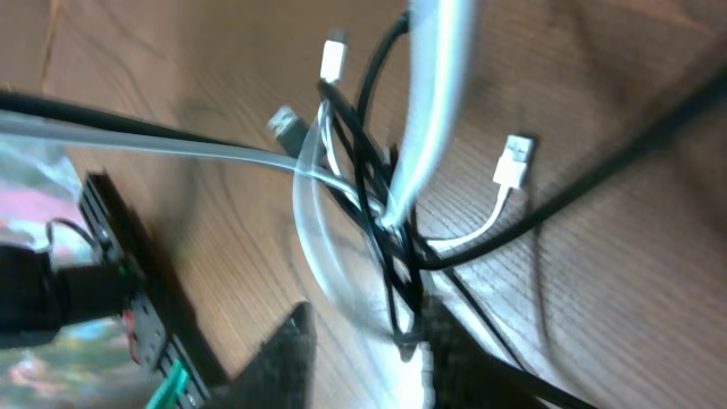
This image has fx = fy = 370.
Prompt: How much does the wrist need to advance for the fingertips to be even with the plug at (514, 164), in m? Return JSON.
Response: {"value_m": 0.112}

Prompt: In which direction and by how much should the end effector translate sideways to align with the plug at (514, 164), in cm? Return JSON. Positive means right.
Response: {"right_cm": 8.0}

